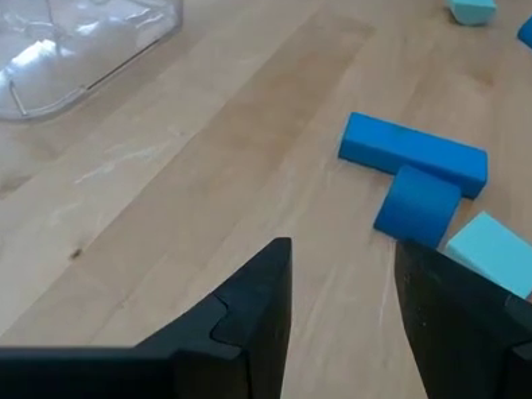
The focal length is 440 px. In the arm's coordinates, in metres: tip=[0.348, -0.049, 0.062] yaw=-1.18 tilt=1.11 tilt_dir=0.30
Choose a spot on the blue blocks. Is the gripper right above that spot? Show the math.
Blue blocks: pixel (411, 162)
Where the gripper would land: (293, 365)
Error right in the picture ~ 0.056 m
Error up in the picture ~ 0.098 m
Picture right, in the arm's axes = (cos(yaw), sin(yaw)) = (cos(-1.18), sin(-1.18)) = (0.381, -0.925)
Picture up, in the arm's axes = (-sin(yaw), cos(yaw)) = (0.925, 0.381)
Move = error right * picture right + error up * picture up = 0.056 * (0.381, -0.925) + 0.098 * (0.925, 0.381) = (0.112, -0.014) m
Target = tip + move = (0.348, -0.049) + (0.112, -0.014) = (0.460, -0.063) m
Length of the move = sqrt(0.112**2 + (-0.014)**2) = 0.113 m
Lined up (within 0.02 m)? 0.113 >= 0.02, so no
